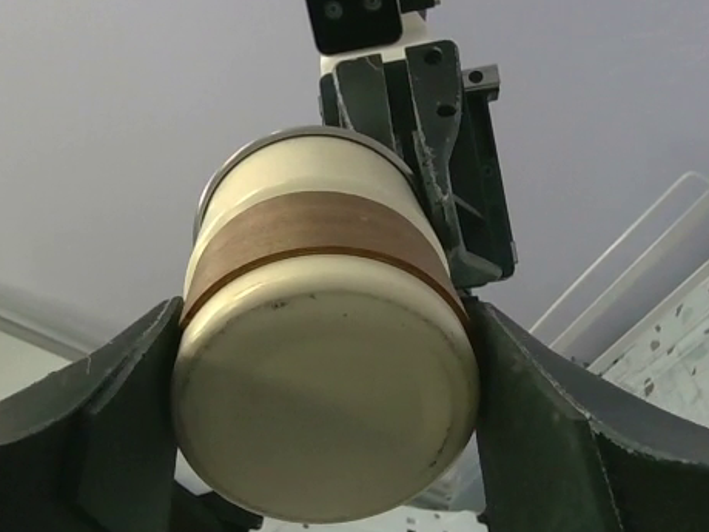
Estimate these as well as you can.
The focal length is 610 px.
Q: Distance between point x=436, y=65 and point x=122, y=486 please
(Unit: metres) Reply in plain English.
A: About 0.213m apart.
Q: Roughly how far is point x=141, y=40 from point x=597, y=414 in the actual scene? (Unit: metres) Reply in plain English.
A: Around 0.601m.
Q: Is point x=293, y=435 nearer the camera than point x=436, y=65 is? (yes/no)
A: Yes.
